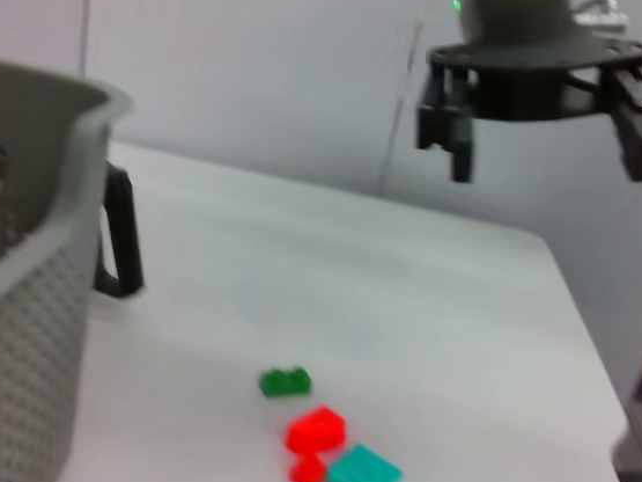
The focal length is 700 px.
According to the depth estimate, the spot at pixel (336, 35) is 82.2 cm from the camera.
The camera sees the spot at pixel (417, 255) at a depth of 71.4 cm.
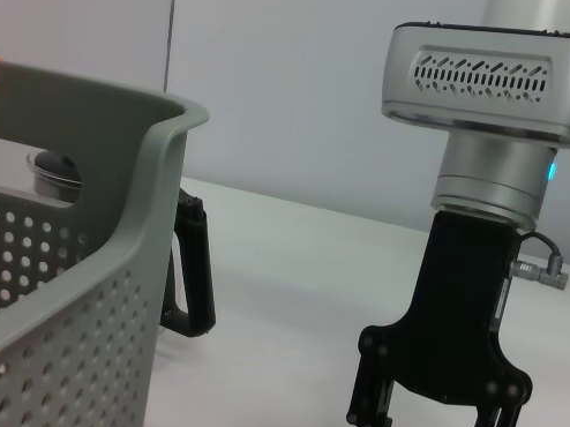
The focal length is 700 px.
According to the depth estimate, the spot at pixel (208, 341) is 50.2 cm from the camera.
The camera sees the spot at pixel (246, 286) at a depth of 59.8 cm.
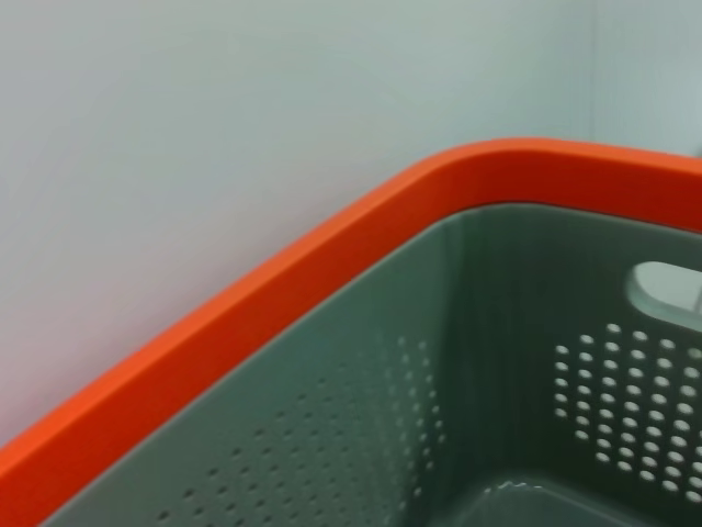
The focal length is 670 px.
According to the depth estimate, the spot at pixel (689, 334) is 24.8 cm from the camera.
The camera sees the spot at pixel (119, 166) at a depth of 20.9 cm.
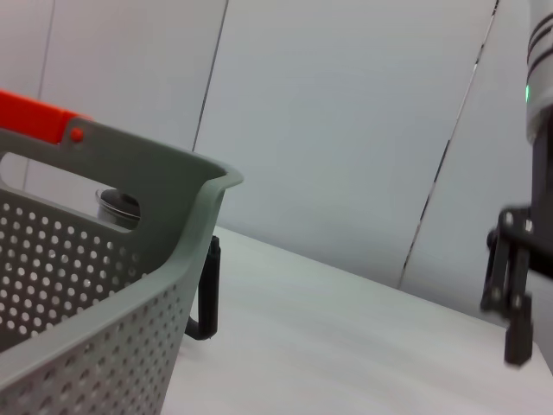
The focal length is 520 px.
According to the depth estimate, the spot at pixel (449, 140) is 78.8 cm from the camera.
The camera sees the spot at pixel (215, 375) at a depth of 44.8 cm.
